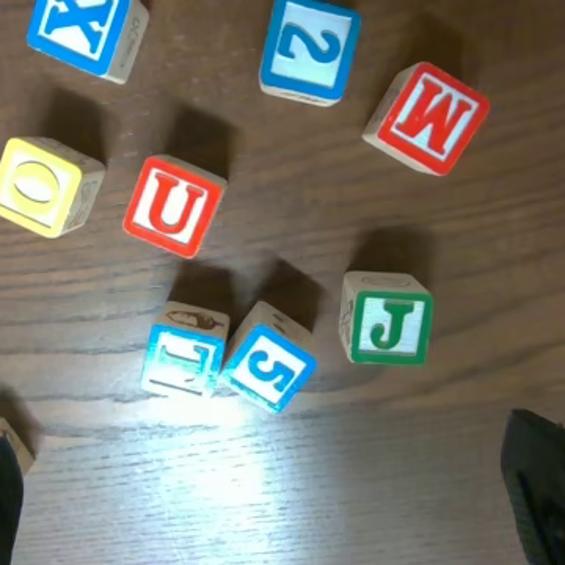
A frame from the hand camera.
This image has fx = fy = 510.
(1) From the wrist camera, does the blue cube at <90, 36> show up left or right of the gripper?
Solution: left
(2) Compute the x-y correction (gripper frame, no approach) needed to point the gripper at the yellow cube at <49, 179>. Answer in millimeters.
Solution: 73 to the left, 27 up
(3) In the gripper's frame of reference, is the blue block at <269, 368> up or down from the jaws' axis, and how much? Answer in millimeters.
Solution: 46 down
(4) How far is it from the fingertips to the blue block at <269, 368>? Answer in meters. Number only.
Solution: 0.111
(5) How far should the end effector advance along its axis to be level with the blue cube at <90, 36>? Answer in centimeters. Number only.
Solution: 12.2
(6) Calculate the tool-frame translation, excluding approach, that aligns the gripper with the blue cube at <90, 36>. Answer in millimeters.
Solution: 54 to the left, 75 up
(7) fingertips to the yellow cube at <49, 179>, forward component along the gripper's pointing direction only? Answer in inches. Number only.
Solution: 4.5
